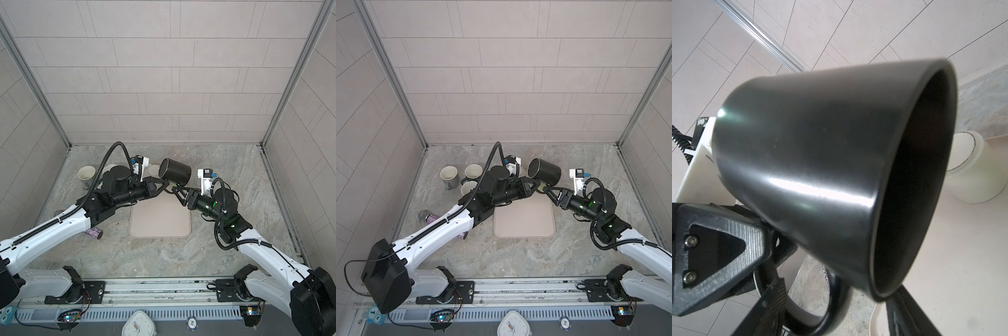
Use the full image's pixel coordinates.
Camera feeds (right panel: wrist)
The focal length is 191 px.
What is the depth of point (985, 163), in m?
0.27
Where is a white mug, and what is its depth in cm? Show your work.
Location: (976, 171)
Opposite edges: (971, 203), (984, 140)
Size in pixels = √((984 - 971)² + (203 - 140)²) = 64 px
Physical size ≈ 9.7 cm
Distance = focal length × physical size / size in pixels = 191 × 9.7 / 64 = 28.9 cm
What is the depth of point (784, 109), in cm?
7.0
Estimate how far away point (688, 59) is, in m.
0.64
